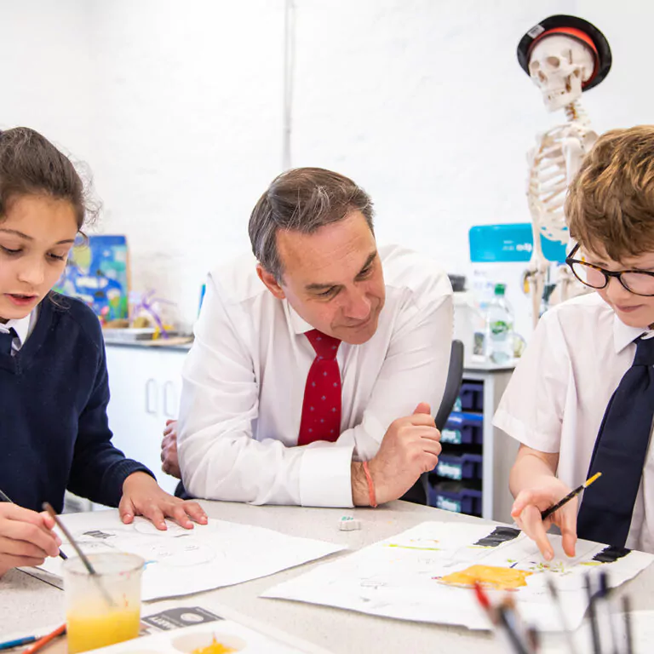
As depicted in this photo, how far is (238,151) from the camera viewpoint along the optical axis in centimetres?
408

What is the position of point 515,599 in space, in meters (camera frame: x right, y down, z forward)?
(0.22, 0.32, 0.89)

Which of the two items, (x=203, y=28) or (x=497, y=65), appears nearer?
(x=497, y=65)

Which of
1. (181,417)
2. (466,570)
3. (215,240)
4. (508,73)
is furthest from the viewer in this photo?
(215,240)

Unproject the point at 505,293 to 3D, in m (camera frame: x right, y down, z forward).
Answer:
(0.73, -0.14, 3.12)

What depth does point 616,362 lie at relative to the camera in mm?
1388

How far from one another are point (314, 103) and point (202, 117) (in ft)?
2.59

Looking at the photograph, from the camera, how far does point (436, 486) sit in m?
2.71

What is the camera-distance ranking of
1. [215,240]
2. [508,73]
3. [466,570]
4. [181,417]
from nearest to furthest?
[466,570]
[181,417]
[508,73]
[215,240]

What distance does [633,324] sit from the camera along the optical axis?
48.4 inches

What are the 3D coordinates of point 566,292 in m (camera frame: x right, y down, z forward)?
(0.79, -0.11, 2.50)

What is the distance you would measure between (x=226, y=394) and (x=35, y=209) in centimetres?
54

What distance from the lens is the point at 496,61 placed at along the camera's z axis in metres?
3.14

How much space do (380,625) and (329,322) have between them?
0.78 metres

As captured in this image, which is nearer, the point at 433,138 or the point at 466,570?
the point at 466,570

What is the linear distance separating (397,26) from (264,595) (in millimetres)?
3035

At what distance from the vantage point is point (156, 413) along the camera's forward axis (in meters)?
3.62

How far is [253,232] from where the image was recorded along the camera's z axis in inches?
64.2

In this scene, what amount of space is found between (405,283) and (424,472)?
1.59 ft

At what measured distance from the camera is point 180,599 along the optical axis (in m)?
0.92

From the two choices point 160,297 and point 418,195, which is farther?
point 160,297

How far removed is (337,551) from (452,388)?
950 millimetres

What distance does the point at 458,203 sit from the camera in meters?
3.26
